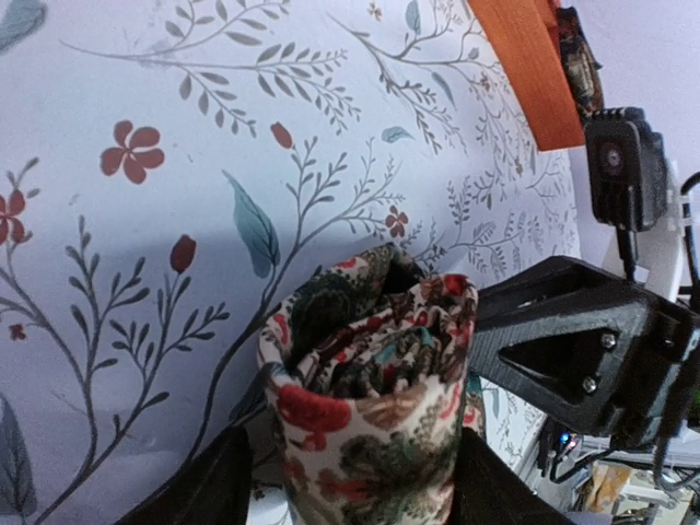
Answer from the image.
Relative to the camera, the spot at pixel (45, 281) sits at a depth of 0.064 m.
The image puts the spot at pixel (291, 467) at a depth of 0.075 m.
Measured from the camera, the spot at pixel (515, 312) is 0.135 m away.
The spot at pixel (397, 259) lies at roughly 0.138 m from the camera.
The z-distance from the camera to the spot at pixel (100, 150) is 0.074 m.
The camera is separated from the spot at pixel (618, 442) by 0.124 m.
